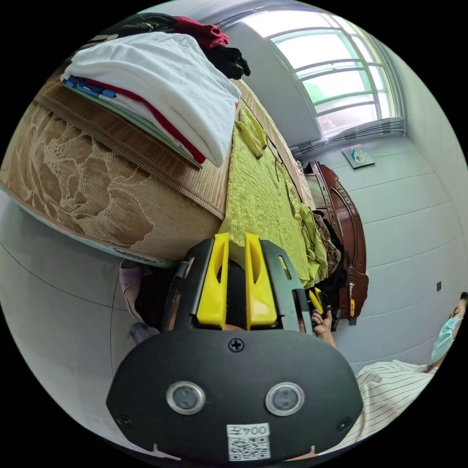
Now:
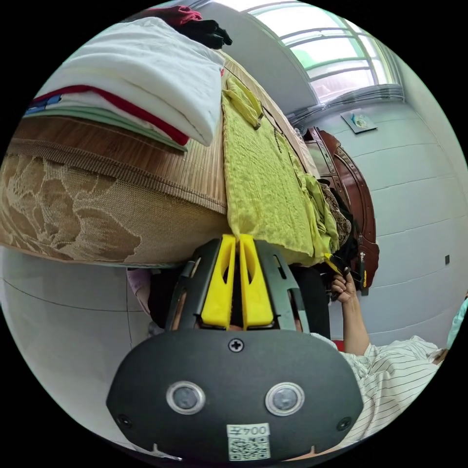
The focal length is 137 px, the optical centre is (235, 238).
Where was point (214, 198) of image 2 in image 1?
[216, 206]
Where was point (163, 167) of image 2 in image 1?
[183, 176]
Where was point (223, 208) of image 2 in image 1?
[222, 215]
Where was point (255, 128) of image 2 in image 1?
[257, 158]
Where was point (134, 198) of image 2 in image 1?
[159, 193]
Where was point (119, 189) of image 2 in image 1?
[150, 183]
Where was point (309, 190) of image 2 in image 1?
[302, 219]
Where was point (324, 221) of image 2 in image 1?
[314, 249]
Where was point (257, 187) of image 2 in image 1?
[251, 206]
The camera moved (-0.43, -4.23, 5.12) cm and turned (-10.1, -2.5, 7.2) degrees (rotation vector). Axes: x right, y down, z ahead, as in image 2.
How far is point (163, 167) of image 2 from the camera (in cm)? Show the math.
Match in image 1: (183, 176)
Lens distortion: too large to triangulate
Estimated depth: about 14.3 cm
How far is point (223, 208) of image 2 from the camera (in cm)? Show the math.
Match in image 1: (222, 215)
Lens distortion: small
Corrected for the turn = (222, 215) rotated by (10.1, 2.5, -7.2) degrees = (223, 191)
Shift in y = 191 - 208 = -17 px
Pixels from centre = 191 - 238 = -47 px
Depth = (focal length * move down - pixels from centre * move ahead) / shift = (137 * (-4.23) - (-47) * 5.12) / (-17) = (-579.51 - (-240.64)) / (-17) = -338.87 / (-17) = 19.9 cm
